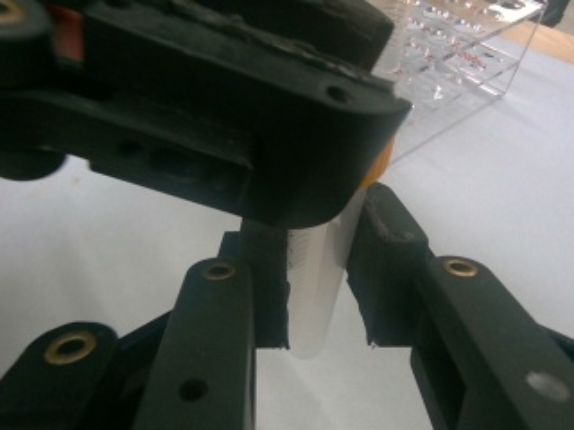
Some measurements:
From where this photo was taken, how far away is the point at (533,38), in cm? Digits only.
40.9
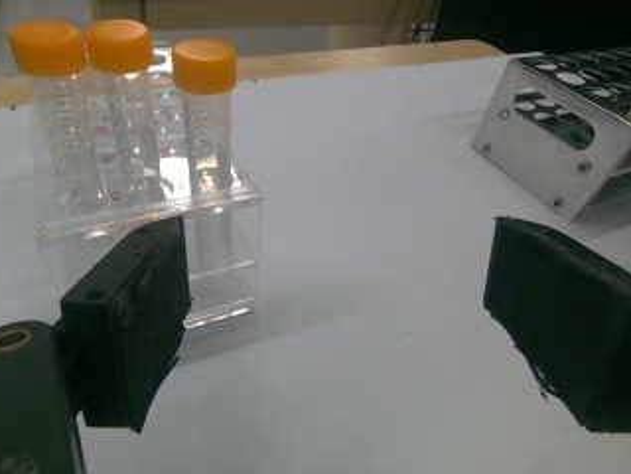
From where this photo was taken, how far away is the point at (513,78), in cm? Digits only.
31.4
